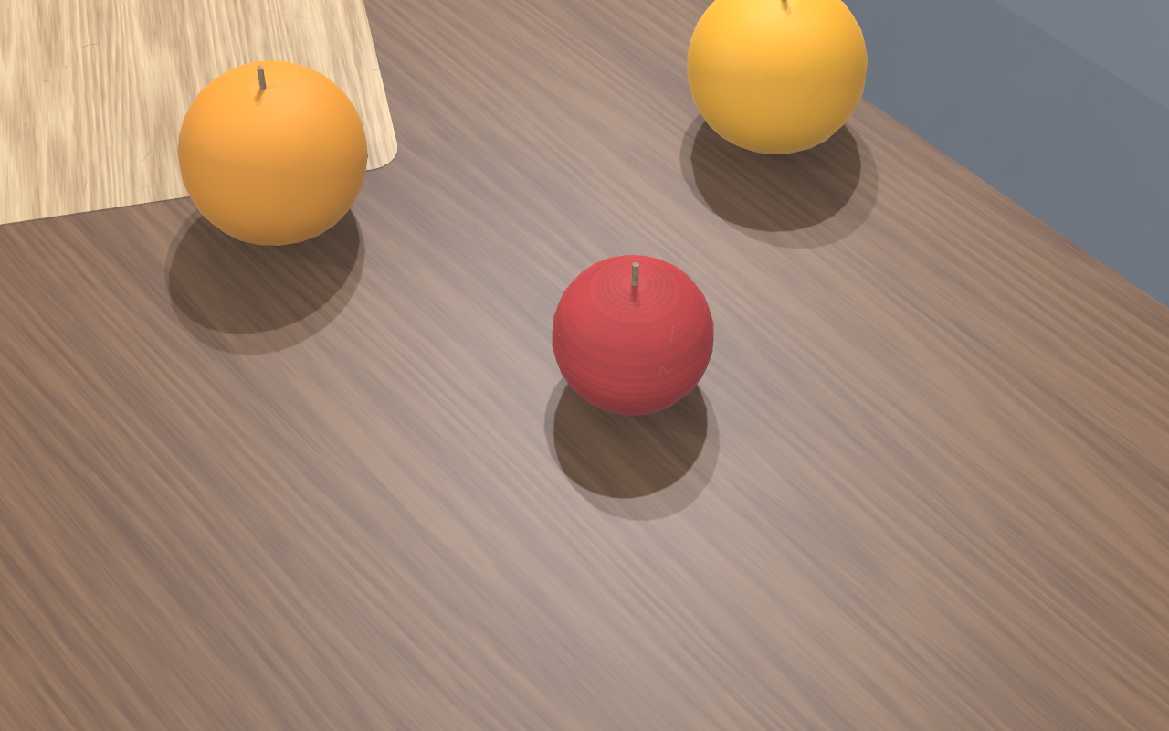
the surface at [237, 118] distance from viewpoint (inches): 29.1
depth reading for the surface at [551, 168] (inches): 32.3
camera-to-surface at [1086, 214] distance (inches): 49.0
